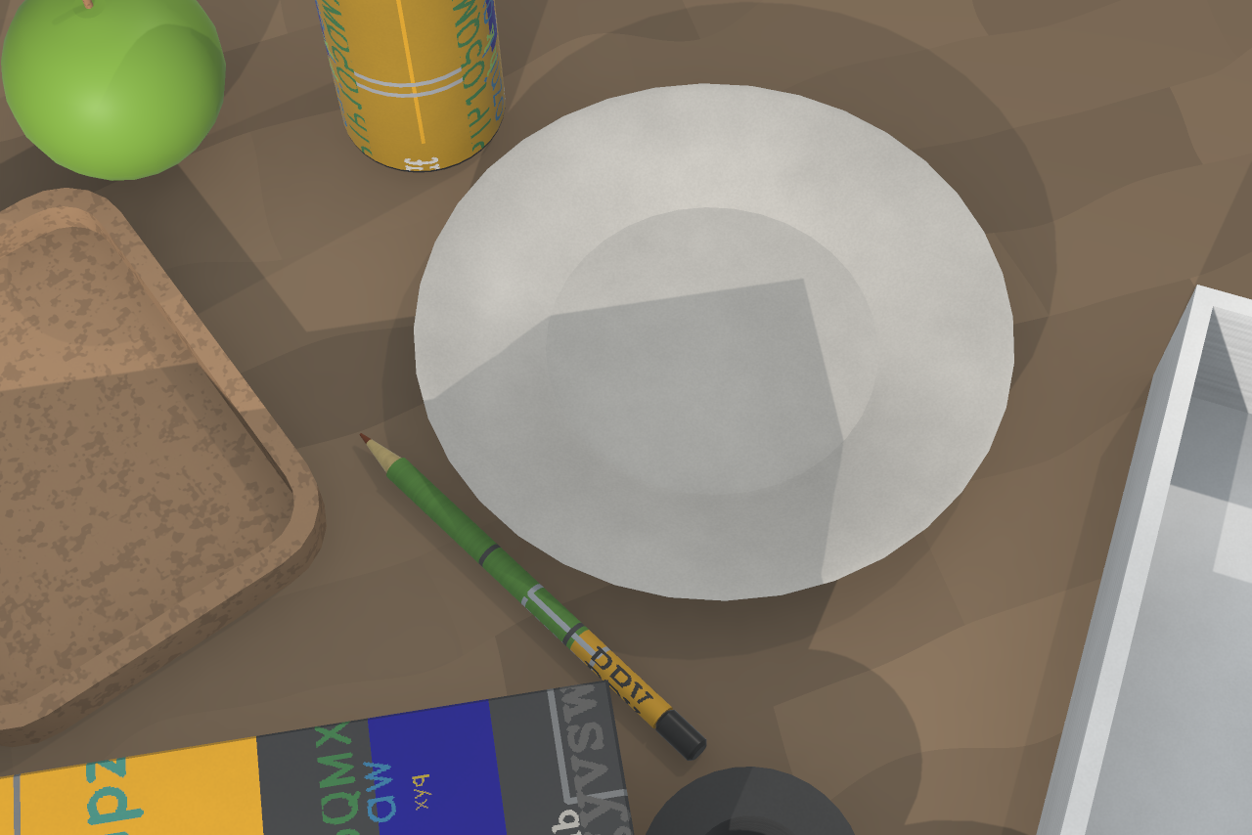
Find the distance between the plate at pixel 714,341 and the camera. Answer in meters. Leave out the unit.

0.57

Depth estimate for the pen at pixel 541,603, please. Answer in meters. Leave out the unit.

0.53

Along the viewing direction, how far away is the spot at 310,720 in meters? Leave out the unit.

0.52

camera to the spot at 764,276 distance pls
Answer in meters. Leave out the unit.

0.58

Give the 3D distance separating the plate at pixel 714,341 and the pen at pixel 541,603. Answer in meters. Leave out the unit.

0.10

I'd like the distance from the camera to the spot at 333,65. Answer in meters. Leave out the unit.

0.57

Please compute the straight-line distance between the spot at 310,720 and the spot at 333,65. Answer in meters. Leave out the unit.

0.20

